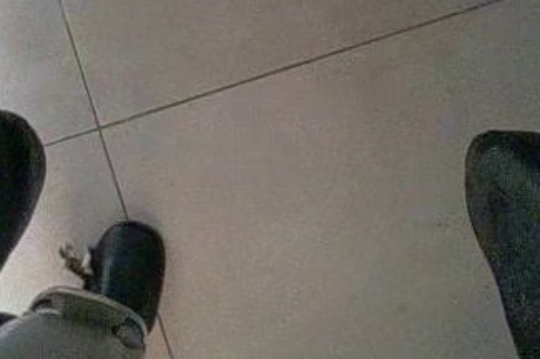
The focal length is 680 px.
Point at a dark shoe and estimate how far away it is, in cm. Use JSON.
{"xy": [130, 251], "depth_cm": 59.0}
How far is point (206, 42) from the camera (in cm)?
64.6
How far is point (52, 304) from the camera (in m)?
0.425
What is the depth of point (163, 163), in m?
0.622
